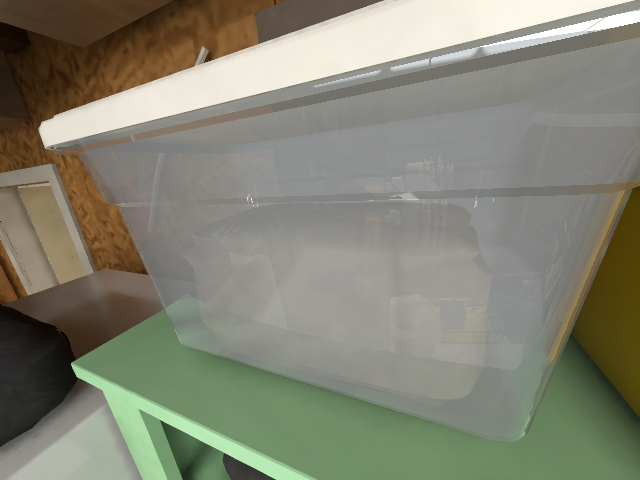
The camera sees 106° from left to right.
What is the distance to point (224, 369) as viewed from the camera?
29.3 cm

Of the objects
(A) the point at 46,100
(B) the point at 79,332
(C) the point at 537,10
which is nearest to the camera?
(C) the point at 537,10

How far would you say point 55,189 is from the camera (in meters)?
1.127

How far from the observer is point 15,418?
319mm

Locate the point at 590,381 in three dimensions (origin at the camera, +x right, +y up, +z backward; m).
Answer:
(0.267, -0.140, -0.238)

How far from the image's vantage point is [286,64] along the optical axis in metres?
0.121

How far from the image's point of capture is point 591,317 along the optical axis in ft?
0.836

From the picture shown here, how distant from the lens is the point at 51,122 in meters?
0.215

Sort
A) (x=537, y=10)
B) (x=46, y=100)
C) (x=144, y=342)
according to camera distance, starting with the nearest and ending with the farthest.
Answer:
(x=537, y=10), (x=144, y=342), (x=46, y=100)

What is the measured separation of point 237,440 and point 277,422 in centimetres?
3.6

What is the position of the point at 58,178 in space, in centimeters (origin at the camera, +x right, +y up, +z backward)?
(-119.6, 28.1, -110.2)

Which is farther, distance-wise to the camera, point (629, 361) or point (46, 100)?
point (46, 100)

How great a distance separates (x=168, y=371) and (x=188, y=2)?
845 millimetres

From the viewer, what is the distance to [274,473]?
0.662 ft

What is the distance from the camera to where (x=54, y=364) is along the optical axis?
1.197ft

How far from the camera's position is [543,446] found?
190 mm

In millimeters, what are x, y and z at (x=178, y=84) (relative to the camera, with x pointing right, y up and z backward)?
(-88, 97, -150)

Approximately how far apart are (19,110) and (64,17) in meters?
0.781

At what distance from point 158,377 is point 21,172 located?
167.0cm

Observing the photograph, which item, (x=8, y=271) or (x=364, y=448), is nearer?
(x=364, y=448)

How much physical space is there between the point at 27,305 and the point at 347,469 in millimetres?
1058

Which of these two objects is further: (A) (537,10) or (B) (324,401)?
(B) (324,401)

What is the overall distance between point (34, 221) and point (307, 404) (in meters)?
2.437
